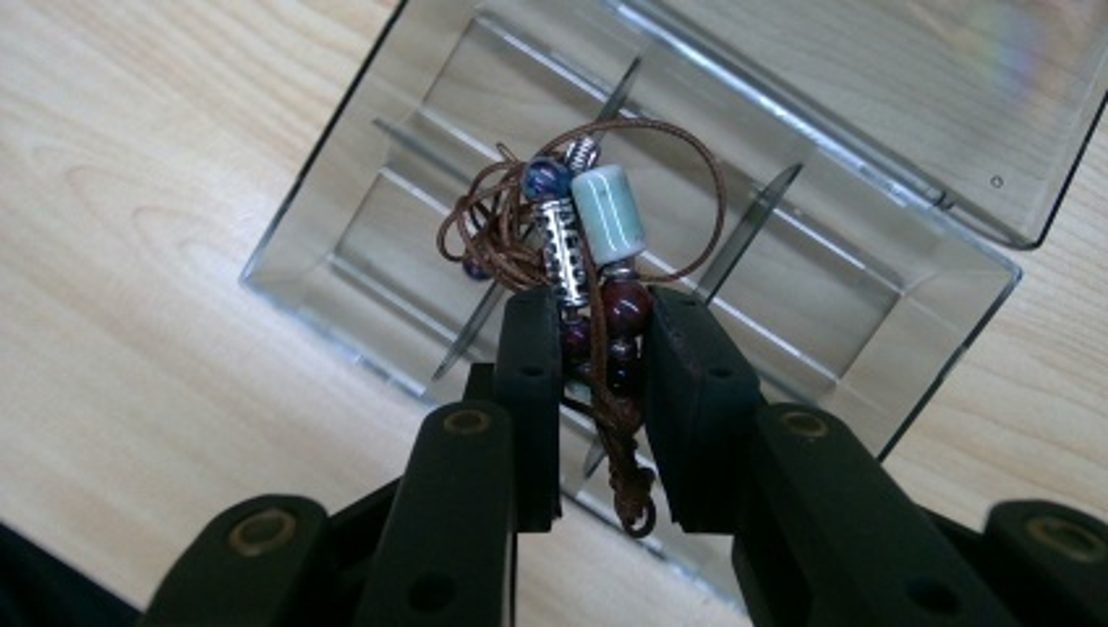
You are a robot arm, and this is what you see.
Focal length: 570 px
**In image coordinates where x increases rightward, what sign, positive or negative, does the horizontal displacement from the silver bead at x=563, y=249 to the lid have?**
positive

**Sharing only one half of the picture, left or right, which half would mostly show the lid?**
right

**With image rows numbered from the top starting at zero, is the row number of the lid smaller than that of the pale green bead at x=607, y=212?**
yes

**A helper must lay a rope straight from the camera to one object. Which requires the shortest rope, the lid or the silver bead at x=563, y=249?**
the silver bead

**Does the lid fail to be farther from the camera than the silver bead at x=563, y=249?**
no

